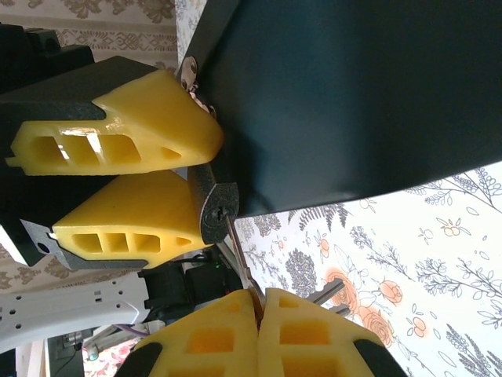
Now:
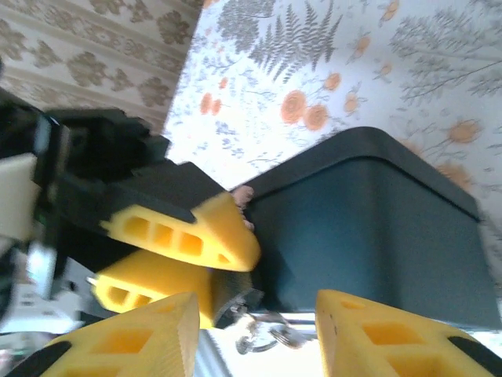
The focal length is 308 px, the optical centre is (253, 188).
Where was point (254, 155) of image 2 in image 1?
hidden
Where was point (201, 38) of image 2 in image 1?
[181, 1]
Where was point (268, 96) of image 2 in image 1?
hidden
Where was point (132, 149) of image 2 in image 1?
moved
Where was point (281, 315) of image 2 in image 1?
moved
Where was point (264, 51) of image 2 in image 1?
out of view
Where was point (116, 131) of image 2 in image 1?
moved
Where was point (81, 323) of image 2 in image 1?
[148, 312]
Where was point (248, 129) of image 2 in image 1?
hidden
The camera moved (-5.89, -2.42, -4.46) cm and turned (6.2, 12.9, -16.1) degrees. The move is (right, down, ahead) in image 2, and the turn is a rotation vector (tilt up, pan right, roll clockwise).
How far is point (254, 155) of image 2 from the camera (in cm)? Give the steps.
In image 1: hidden, so can't triangulate
Estimated depth: about 40.2 cm
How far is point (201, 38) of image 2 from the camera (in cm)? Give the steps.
In image 1: (181, 1)
Lens distortion: small
Corrected for the turn = (181, 1) rotated by (-6.2, -12.9, 16.1) degrees = (163, 12)
Shift in x = 163 - 201 = -38 px
Pixels from centre = 163 - 253 = -90 px
Depth = (focal length * move right - pixels from centre * move ahead) / shift = (308 * (-5.89) - (-90) * (-4.46)) / (-38) = (-1814.12 - 401.4) / (-38) = -2215.52 / (-38) = 58.3 cm
